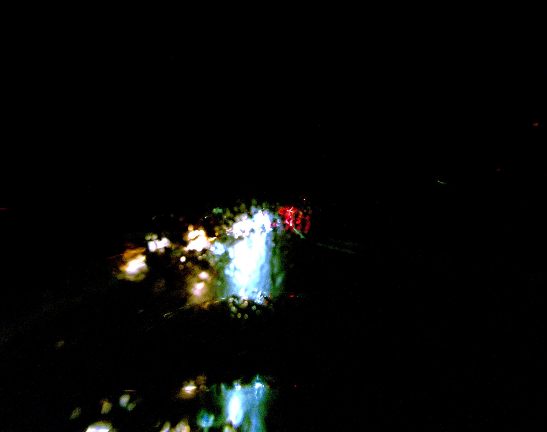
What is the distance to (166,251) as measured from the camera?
251 inches

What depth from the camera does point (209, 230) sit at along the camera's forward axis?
808 centimetres

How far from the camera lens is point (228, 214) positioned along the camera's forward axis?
47.3 feet

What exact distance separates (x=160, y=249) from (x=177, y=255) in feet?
1.71

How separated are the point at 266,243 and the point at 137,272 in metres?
7.98

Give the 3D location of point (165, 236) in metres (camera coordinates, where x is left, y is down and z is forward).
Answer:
(3.63, 0.70, 6.65)

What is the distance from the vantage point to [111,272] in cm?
314

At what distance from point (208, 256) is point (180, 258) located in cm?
100

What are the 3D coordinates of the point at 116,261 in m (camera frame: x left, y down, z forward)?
(2.58, 0.74, 3.27)

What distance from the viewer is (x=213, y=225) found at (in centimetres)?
887

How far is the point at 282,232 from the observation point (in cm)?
1305

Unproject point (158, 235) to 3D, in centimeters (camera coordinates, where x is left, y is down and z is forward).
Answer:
(363, 64, 626)

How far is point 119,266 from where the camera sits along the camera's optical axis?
11.0ft

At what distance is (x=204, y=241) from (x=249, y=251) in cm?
246

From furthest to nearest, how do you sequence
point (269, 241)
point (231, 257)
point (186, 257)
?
point (269, 241) → point (231, 257) → point (186, 257)

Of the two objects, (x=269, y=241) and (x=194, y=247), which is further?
(x=269, y=241)

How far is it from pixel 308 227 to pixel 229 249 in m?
36.5

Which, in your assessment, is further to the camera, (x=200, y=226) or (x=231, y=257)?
(x=200, y=226)

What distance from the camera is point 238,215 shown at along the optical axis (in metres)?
14.6

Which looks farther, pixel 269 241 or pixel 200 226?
pixel 269 241

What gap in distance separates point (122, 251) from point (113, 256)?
0.80 feet

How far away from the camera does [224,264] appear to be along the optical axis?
6.64m

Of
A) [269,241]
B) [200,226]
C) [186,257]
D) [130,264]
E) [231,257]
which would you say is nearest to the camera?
[130,264]
